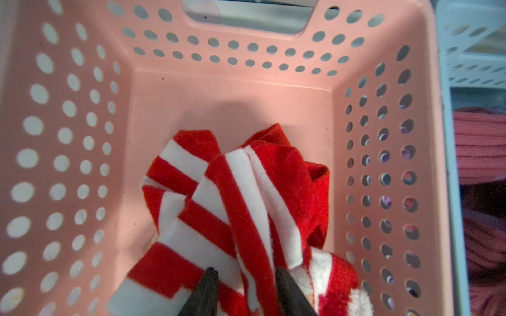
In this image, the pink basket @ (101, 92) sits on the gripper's left.
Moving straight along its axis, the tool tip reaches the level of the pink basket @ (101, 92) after 6.9 cm.
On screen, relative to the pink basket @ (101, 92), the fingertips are lower.
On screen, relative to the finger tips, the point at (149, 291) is lower.
